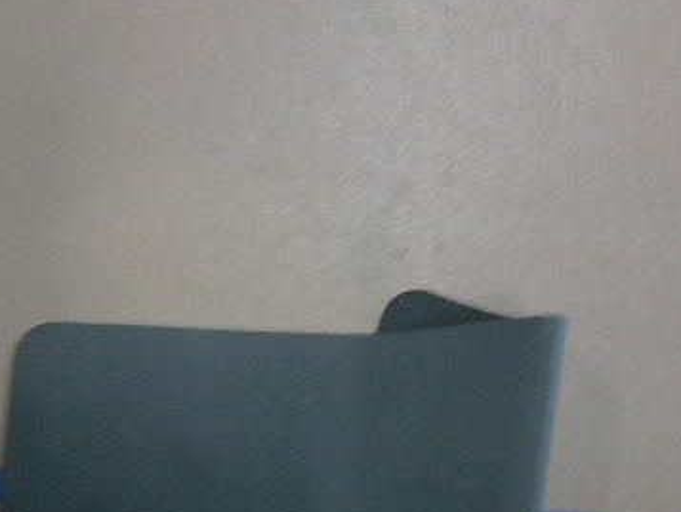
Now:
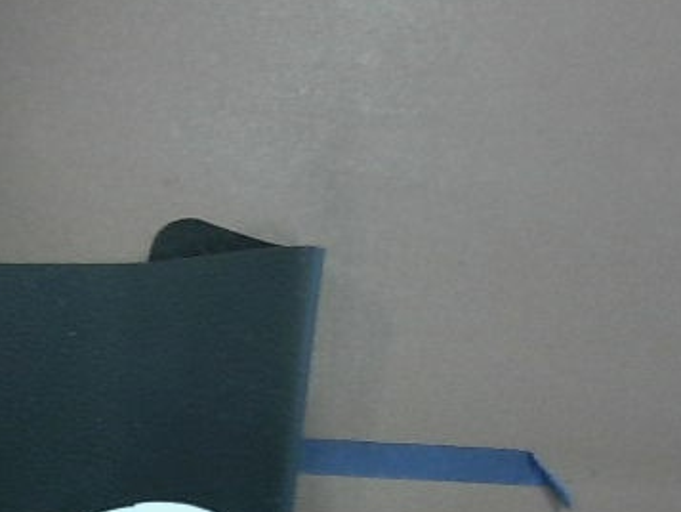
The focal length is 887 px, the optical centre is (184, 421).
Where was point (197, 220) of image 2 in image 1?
[425, 292]
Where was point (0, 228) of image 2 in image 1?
[234, 297]
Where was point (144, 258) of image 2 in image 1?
[373, 330]
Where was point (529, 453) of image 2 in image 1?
out of view
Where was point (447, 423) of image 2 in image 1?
[678, 500]
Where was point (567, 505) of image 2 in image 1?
out of view
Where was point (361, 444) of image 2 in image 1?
out of view
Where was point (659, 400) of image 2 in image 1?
out of view
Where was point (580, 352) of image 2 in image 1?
out of view
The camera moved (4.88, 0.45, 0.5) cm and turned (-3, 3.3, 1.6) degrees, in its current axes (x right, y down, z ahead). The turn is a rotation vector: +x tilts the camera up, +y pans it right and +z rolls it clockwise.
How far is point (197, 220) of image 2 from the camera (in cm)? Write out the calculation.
In image 1: (425, 292)
Lens distortion: small
Without the rotation = (425, 292) rotated by (3, -3.3, -1.6) degrees = (369, 240)
Parallax in x = 369 - 197 = 172 px
Pixels from centre = 369 - 184 = 185 px
Depth = (focal length × move right - pixels from centre × move ahead) / parallax = (887 × 4.88 - 185 × 0.5) / 172 = (4328.56 - 92.5) / 172 = 4236.06 / 172 = 24.6 cm
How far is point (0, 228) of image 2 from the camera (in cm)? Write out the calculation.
In image 1: (234, 297)
Lens distortion: small
Without the rotation = (234, 297) rotated by (3, -3.3, -1.6) degrees = (179, 249)
Parallax in x = 179 - 0 = 179 px
Pixels from centre = 179 - 184 = -5 px
Depth = (focal length × move right - pixels from centre × move ahead) / parallax = (887 × 4.88 - (-5) × 0.5) / 179 = (4328.56 - (-2.5)) / 179 = 4331.06 / 179 = 24.2 cm
